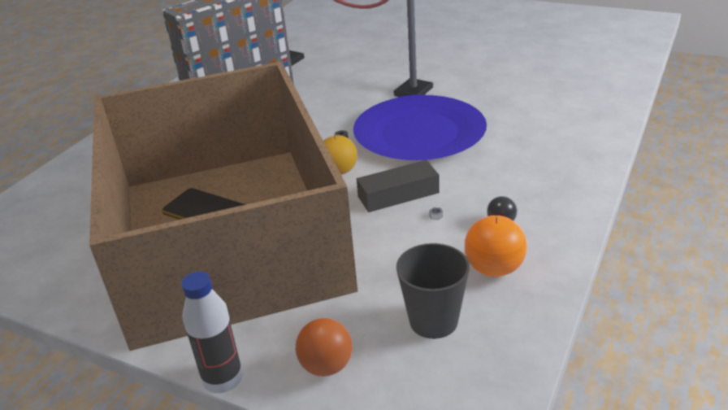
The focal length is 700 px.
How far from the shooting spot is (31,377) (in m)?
1.730

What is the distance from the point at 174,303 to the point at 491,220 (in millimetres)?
417

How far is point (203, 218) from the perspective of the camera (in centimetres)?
81.1

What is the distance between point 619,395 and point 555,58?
75.3cm

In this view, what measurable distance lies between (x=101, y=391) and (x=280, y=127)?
2.896 feet

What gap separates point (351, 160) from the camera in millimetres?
1150

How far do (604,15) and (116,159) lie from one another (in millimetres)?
1170

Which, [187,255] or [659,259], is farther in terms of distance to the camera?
[659,259]

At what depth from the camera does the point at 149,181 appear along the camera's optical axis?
1196 mm

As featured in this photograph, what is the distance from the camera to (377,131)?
4.194 feet

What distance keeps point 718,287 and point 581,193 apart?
3.132 feet

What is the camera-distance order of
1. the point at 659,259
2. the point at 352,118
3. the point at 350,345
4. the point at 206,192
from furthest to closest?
the point at 659,259, the point at 352,118, the point at 206,192, the point at 350,345

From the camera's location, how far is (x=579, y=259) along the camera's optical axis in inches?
37.91

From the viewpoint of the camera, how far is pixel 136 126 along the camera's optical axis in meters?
1.137

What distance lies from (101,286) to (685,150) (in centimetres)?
200.3

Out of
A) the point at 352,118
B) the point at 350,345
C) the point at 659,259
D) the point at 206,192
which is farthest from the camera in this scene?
the point at 659,259

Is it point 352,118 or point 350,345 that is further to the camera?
point 352,118

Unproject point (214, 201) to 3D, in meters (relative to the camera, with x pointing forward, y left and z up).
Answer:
(1.123, 0.239, 0.006)

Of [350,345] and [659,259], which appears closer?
[350,345]

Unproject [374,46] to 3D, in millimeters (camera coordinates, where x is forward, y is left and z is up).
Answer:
(1613, -23, 363)

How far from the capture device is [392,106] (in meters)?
1.339

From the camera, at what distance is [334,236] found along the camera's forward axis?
2.881 feet

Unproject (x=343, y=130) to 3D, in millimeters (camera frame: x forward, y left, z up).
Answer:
(1255, 37, 133)
